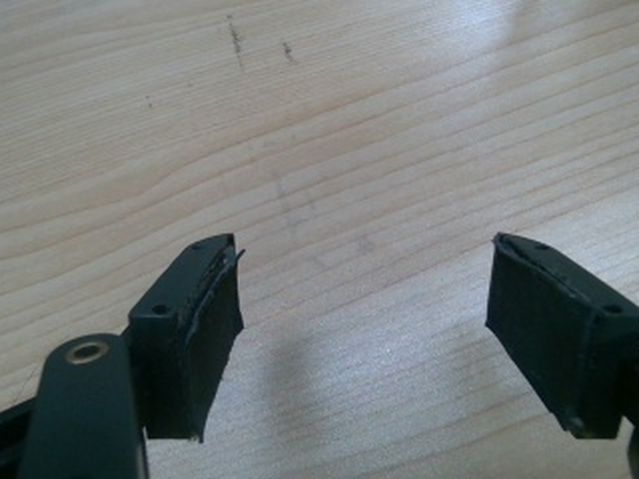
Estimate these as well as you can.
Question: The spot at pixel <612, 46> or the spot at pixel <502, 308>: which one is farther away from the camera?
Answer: spot at pixel <612, 46>

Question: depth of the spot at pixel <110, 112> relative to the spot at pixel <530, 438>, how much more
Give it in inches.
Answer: 3

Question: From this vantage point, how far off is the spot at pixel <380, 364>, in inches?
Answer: 5

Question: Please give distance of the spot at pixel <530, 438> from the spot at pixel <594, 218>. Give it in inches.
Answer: 3

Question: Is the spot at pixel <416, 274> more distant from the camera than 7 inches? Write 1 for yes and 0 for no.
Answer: 0

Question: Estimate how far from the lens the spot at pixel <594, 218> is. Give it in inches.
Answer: 5

